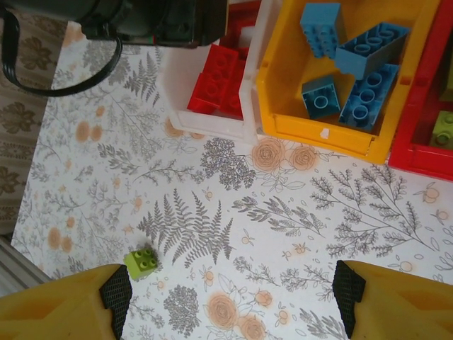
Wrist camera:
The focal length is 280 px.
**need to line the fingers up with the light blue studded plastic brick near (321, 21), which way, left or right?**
Right!

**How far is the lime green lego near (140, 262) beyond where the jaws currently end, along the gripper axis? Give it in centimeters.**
The lime green lego near (140, 262): 20.9 cm.

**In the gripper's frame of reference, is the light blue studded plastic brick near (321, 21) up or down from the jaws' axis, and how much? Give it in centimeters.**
For the arm to point straight at the light blue studded plastic brick near (321, 21), its up/down shift in gripper coordinates is 8.8 cm up.

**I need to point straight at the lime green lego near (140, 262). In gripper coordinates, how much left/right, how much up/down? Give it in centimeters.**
The in-plane displacement from the gripper axis to the lime green lego near (140, 262) amounts to 11.6 cm to the left and 19.3 cm down.

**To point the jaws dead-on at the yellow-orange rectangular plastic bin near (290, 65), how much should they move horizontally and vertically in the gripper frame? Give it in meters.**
Go 0.062 m to the right and 0.050 m up.

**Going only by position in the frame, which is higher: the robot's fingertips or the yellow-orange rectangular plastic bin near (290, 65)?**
In the frame, the yellow-orange rectangular plastic bin near (290, 65) appears higher than the robot's fingertips.

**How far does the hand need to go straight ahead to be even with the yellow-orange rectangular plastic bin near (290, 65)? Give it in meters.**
About 0.222 m along the axis.

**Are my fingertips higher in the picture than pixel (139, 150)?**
No.

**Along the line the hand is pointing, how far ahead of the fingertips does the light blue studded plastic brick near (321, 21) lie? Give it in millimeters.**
Roughly 202 mm.

